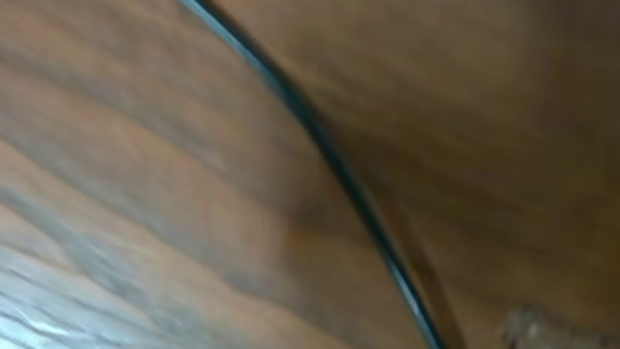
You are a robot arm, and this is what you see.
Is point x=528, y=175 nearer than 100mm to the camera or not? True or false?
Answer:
false
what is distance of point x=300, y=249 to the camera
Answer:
~176mm
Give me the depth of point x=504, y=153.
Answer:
~184mm
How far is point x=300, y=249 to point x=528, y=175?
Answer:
~75mm
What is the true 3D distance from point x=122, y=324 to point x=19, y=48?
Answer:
~84mm
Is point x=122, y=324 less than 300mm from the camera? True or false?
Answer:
true
